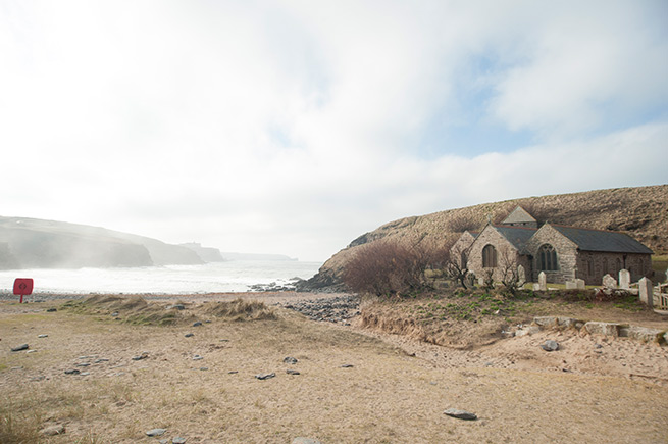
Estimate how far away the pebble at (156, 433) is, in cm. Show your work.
Edge pixels: (145, 433), (166, 431)
Real span ≈ 32.8 cm
Apparent span = √((166 − 145)² + (433 − 431)²) = 21 px
Focal length ≈ 330 px
Distance = focal length × real span ÷ apparent span = 330 × 32.8 ÷ 21 = 515.4 cm
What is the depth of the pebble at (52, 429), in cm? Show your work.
Edge pixels: (39, 432), (65, 428)
Real span ≈ 40.0 cm
Apparent span = √((65 − 39)² + (432 − 428)²) = 26 px
Distance = focal length × real span ÷ apparent span = 330 × 40.0 ÷ 26 = 507.7 cm
